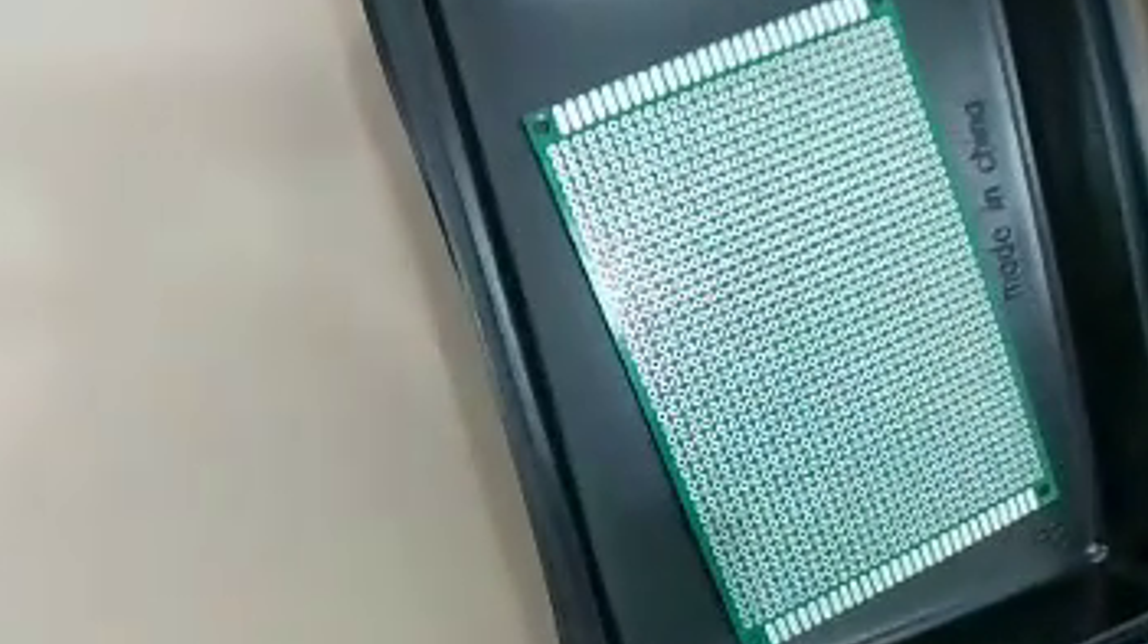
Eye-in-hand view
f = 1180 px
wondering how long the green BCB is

118 mm

